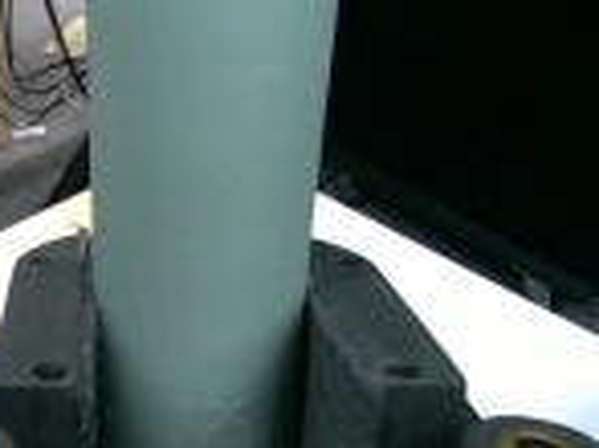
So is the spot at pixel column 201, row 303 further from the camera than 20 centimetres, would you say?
No.
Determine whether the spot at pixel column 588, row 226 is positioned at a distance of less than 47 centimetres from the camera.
No.
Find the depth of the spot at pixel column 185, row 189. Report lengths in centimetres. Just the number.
8.3
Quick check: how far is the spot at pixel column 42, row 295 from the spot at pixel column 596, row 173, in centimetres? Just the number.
96.0
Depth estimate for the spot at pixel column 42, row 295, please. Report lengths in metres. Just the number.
0.090
